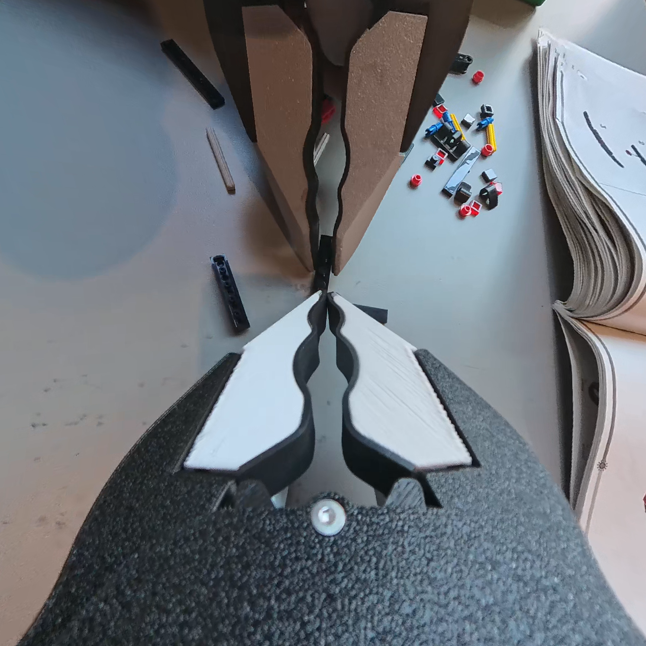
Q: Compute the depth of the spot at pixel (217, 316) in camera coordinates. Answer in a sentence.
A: The spot at pixel (217, 316) is at a depth of 15.2 centimeters.
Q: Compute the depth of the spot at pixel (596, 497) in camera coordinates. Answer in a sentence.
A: The spot at pixel (596, 497) is at a depth of 15.6 centimeters.
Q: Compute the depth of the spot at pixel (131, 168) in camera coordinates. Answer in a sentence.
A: The spot at pixel (131, 168) is at a depth of 16.1 centimeters.
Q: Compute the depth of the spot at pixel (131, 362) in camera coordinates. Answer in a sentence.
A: The spot at pixel (131, 362) is at a depth of 13.9 centimeters.
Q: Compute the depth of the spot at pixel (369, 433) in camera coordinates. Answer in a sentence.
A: The spot at pixel (369, 433) is at a depth of 7.0 centimeters.
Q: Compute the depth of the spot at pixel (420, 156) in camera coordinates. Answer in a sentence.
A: The spot at pixel (420, 156) is at a depth of 20.4 centimeters.
